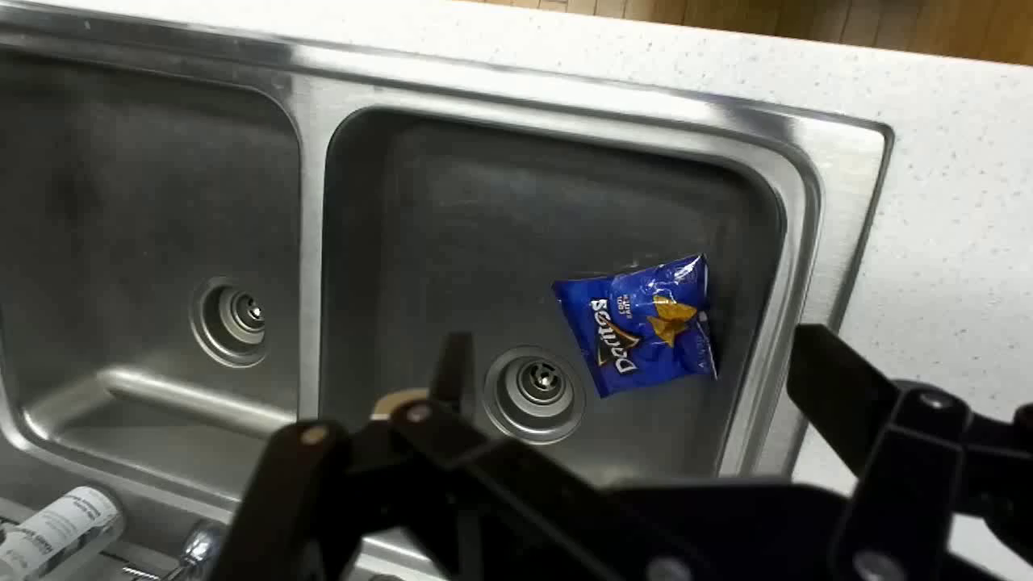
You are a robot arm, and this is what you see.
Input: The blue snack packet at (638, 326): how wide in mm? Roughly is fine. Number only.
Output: 124
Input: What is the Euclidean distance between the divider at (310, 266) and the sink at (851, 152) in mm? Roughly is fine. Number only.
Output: 424
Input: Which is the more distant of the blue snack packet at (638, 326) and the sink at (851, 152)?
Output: blue snack packet
